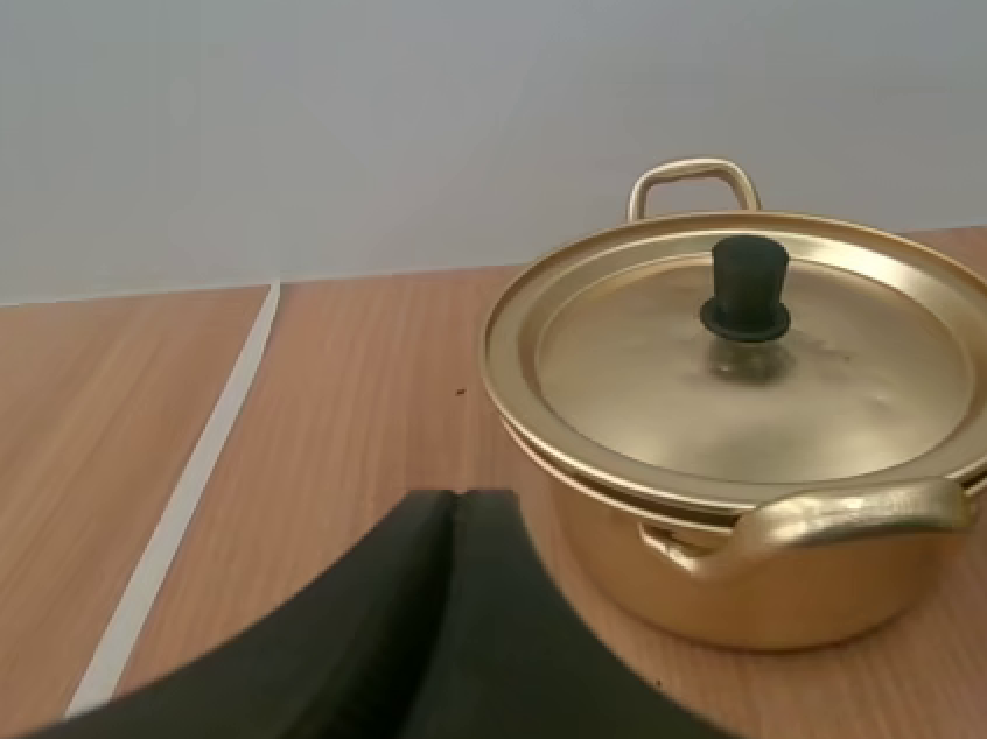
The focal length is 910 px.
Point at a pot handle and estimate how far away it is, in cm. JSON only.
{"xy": [813, 518], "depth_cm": 20.6}
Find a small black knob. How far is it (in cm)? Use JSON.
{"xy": [745, 313], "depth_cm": 27.5}
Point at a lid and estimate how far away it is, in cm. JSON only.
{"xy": [719, 362], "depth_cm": 26.7}
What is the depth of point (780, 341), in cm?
27.5
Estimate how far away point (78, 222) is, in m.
0.484
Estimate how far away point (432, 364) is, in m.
0.419
